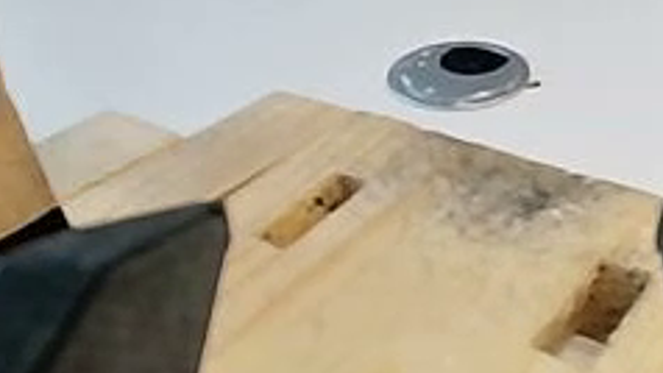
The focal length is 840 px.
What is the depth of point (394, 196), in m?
0.235
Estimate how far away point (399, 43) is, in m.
0.381
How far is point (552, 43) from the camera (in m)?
0.372
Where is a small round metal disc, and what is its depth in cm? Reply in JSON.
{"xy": [458, 73], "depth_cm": 34.7}
